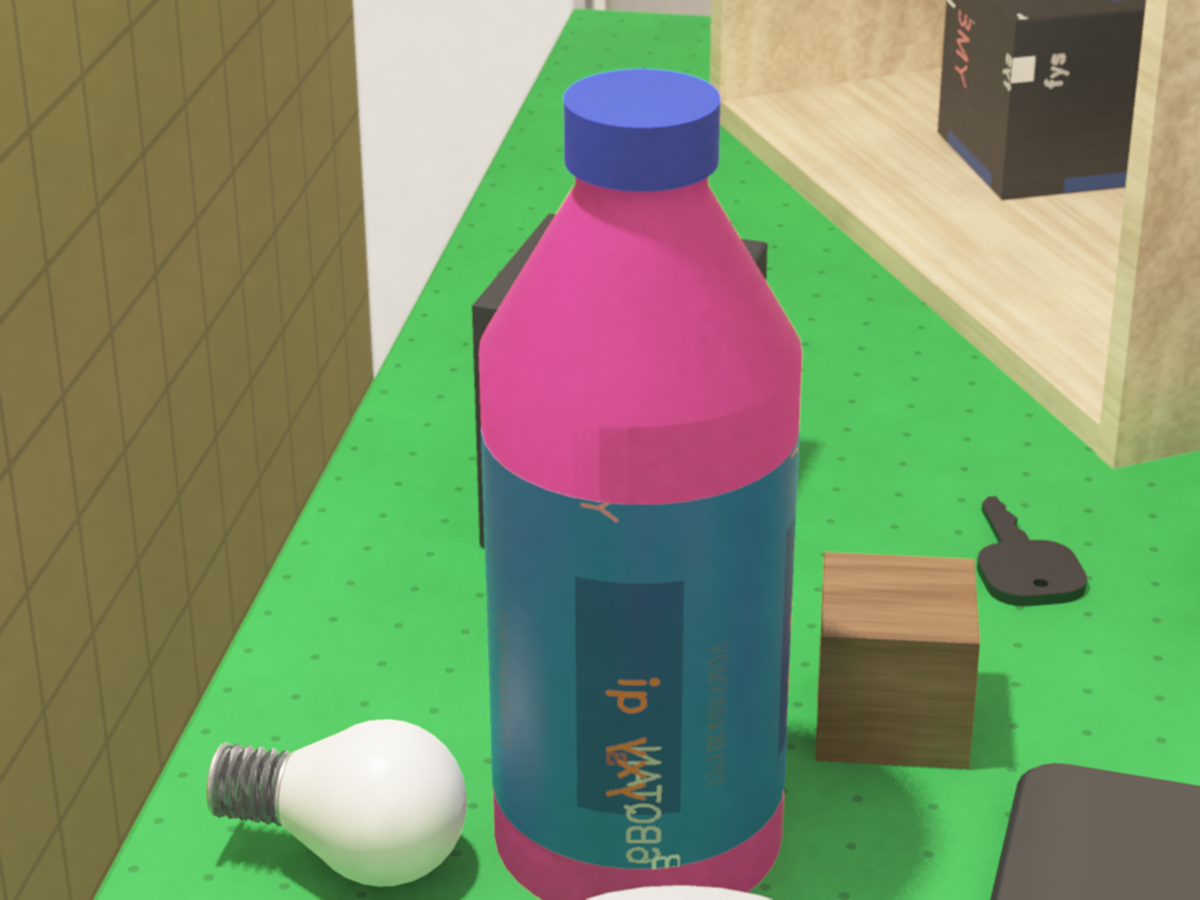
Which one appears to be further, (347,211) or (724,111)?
(347,211)

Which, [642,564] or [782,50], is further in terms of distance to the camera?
[782,50]

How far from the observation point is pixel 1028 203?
835mm

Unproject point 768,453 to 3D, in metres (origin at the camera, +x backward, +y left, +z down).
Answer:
(-0.486, -0.033, 0.001)

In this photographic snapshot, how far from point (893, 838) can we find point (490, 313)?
169 mm

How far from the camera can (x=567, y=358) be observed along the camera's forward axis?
47.3 cm

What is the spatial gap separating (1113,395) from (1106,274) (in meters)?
0.106

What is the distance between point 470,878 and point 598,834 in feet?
0.129

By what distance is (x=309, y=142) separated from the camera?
101.1 centimetres

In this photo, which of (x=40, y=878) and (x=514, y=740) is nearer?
(x=514, y=740)

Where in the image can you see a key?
(1026,564)

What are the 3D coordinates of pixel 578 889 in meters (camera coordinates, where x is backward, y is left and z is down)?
(-0.529, 0.005, 0.094)

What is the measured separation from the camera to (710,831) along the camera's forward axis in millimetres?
523

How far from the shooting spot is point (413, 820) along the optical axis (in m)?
0.522

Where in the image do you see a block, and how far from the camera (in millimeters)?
(897, 660), 564 millimeters

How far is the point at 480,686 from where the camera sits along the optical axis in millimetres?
607

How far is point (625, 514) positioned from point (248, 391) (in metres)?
0.498

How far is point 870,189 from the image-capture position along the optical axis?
0.846m

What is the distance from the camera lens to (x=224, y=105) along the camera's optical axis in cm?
89.7
